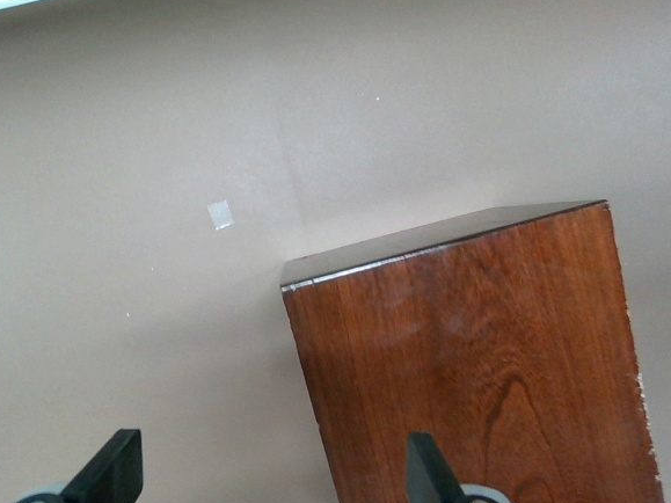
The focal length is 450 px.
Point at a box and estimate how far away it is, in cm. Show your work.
Position in the image: (487, 372)
Endpoints: (318, 426), (637, 367)
Apparent size = sqrt((637 - 318)**2 + (426 - 367)**2) = 324 px
True size ~ 25.4 cm
Distance = focal length * true size / apparent size = 450 * 25.4 / 324 = 35.3 cm
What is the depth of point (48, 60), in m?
0.511
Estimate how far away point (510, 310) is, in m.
0.340
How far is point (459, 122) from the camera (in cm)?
53.0
